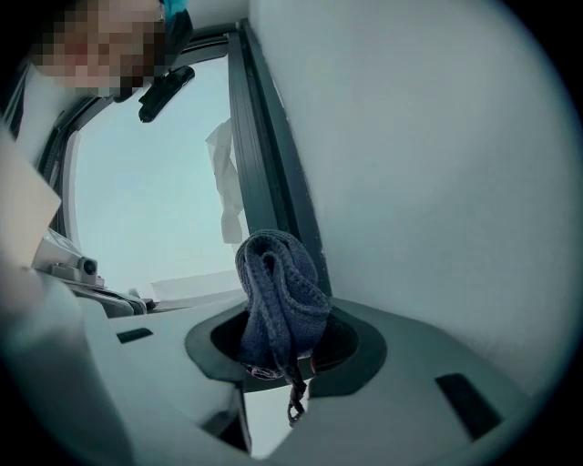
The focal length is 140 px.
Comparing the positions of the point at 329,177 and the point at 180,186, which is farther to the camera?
the point at 180,186

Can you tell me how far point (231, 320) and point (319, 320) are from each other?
0.167 ft

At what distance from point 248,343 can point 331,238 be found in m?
0.093

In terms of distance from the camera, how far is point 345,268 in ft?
0.328

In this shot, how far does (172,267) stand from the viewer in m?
0.276

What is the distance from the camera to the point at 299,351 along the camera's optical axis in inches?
2.86

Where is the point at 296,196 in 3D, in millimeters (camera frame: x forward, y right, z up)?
(115, 4, 29)

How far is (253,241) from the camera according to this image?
94mm

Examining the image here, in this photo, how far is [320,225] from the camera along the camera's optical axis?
0.113 metres

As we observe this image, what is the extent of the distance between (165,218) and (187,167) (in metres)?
0.135

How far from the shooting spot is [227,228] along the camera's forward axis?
23.8cm

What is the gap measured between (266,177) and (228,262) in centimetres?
24.8

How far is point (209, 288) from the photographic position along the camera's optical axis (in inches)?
11.82

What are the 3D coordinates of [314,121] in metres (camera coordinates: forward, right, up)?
(0.095, 0.019, 0.089)

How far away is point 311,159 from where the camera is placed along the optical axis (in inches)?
4.28

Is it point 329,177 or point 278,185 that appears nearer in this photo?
point 329,177
